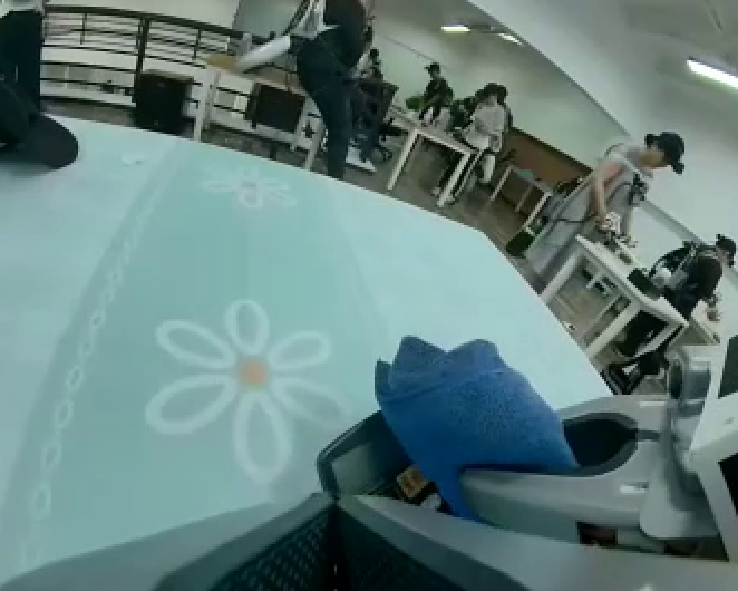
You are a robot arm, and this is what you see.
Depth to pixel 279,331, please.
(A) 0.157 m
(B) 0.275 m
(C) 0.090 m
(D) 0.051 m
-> B
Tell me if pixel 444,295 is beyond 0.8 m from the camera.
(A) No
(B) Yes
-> A
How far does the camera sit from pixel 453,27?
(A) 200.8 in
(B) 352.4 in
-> A
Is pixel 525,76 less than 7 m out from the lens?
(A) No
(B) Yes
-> B
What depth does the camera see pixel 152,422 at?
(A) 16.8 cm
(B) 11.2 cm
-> A
